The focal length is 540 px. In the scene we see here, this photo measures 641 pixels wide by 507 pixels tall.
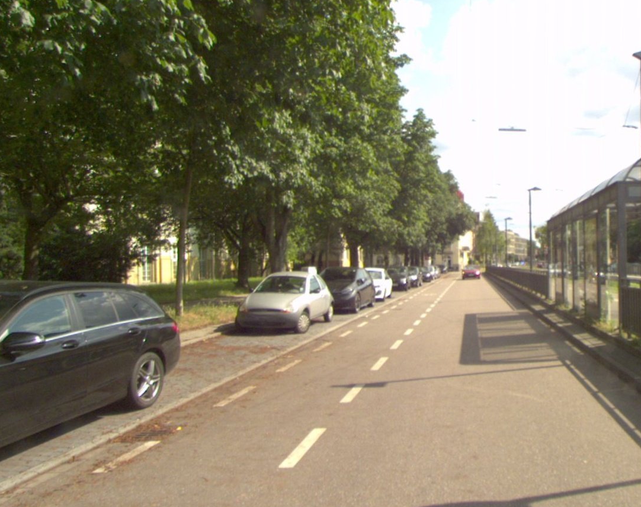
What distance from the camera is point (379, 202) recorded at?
29.3 meters

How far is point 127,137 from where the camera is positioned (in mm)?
13766

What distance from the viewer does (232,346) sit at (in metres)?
12.2

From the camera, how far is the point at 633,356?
6.96 m

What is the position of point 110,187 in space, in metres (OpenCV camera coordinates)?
(-6.63, -2.19, 20.30)

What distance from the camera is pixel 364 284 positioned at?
1881cm

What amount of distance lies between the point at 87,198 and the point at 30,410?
52.1 feet

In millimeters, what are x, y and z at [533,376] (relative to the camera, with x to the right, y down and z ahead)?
(3080, 1787, 7267)

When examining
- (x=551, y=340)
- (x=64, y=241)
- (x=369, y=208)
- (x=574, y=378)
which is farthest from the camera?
(x=64, y=241)

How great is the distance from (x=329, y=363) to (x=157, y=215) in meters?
19.2

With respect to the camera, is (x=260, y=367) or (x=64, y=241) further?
(x=64, y=241)

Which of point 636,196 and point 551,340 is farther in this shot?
point 551,340

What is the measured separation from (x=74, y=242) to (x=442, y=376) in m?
26.8

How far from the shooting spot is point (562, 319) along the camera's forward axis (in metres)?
12.7

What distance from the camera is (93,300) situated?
657cm

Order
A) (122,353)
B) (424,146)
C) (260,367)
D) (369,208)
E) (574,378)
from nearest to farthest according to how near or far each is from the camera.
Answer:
(122,353), (574,378), (260,367), (369,208), (424,146)

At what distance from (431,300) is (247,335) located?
42.0ft

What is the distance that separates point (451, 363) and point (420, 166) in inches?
1133

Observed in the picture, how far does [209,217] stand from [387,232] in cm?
908

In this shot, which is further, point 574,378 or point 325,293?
point 325,293

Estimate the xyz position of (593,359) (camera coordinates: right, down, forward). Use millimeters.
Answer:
(4226, 1641, 7591)

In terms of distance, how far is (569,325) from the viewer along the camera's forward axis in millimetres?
11564

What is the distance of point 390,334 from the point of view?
1304 centimetres
